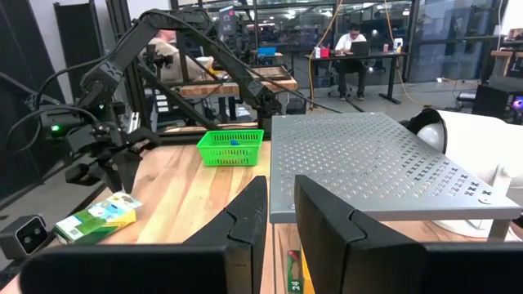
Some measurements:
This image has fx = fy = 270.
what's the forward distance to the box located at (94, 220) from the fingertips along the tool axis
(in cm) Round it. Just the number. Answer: 25
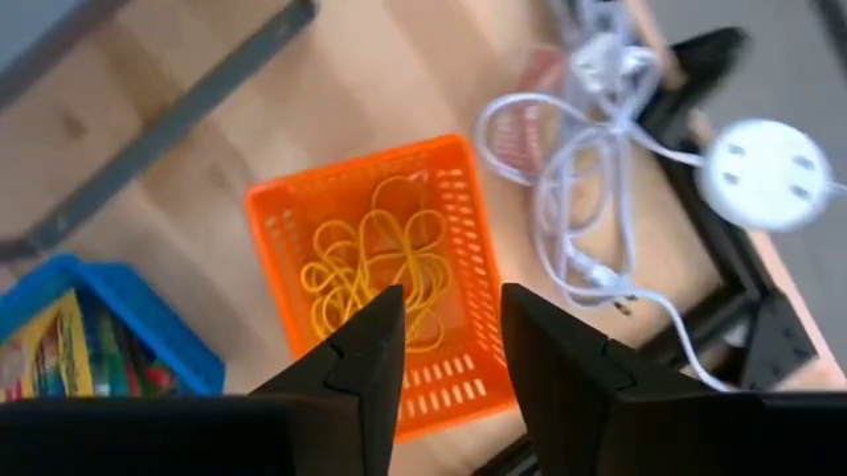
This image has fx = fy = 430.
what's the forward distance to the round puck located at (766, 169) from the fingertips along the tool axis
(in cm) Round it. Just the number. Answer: 16
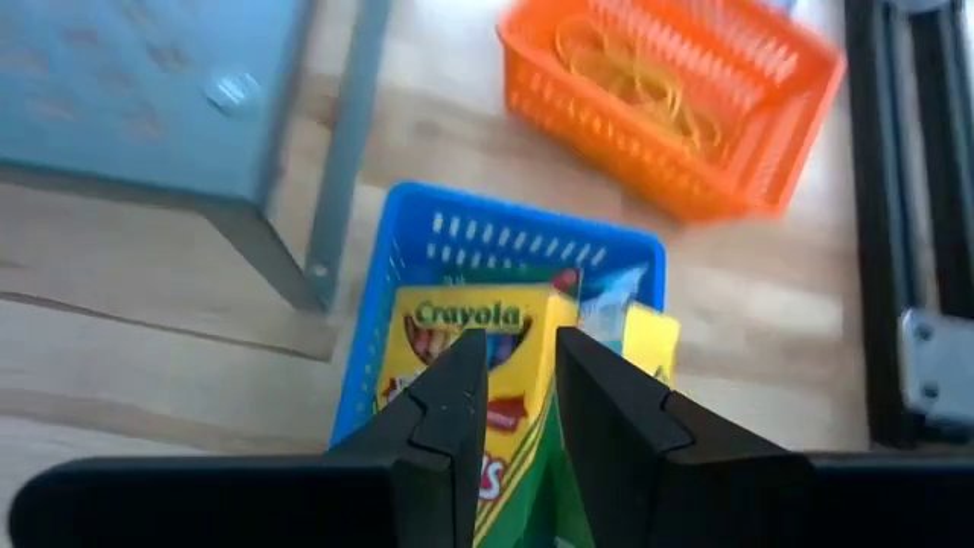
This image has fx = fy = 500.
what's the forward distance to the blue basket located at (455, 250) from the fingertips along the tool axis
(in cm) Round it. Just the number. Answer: 11
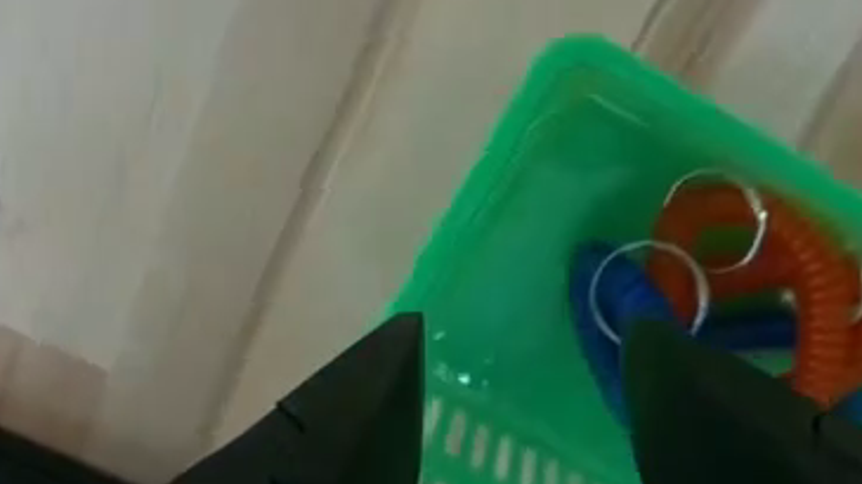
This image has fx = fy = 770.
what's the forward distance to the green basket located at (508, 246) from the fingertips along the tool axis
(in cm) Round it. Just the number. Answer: 7
